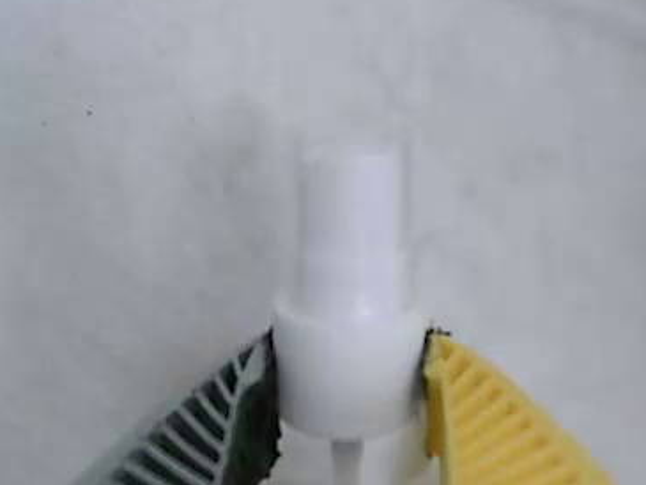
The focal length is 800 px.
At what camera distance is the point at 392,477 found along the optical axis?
0.160 metres

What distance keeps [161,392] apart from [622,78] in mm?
120

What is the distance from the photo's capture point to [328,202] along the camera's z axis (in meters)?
0.119

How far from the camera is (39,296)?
0.191 meters

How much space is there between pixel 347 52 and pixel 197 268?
0.199 ft

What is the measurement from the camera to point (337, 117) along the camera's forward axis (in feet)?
0.598

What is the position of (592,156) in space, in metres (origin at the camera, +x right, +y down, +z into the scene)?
(0.057, -0.018, 0.165)

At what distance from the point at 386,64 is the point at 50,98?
0.085m

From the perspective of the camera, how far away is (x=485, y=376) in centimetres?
11.7

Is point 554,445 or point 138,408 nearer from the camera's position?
point 554,445

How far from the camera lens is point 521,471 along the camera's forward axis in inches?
3.85

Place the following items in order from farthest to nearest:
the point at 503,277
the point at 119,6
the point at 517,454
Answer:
the point at 119,6 > the point at 503,277 > the point at 517,454

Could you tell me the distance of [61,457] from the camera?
0.179 meters

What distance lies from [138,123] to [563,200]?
0.102 m

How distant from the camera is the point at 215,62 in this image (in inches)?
7.63

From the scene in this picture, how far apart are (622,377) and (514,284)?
2.8 cm

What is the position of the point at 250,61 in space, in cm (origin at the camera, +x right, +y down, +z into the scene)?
(-1.7, -4.3, 19.2)

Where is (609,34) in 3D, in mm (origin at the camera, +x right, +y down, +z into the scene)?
(62, -45, 171)

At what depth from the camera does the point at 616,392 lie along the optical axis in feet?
0.501

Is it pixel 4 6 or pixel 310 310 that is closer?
pixel 310 310

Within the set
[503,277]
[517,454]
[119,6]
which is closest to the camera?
[517,454]

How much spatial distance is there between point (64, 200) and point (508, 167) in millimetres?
105

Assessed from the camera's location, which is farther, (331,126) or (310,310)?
(331,126)
